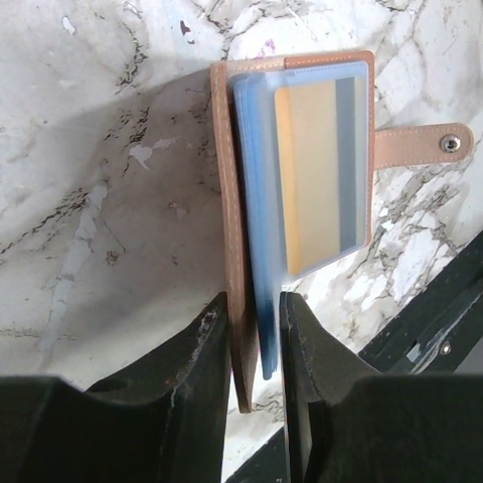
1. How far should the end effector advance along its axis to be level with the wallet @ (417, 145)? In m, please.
0.111 m.
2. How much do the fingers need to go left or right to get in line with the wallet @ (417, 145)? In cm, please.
Right by 8.2 cm.
